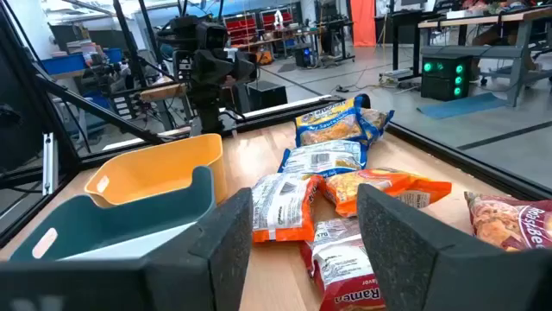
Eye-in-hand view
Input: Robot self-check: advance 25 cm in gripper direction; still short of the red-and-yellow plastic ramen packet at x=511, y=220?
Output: No
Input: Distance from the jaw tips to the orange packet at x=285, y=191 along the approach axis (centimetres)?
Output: 23.0
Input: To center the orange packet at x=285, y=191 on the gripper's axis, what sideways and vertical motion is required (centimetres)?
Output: right by 0.1, down by 11.5
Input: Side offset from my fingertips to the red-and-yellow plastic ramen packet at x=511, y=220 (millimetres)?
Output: right by 211
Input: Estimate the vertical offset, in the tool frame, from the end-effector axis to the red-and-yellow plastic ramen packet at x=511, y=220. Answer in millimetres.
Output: down by 93
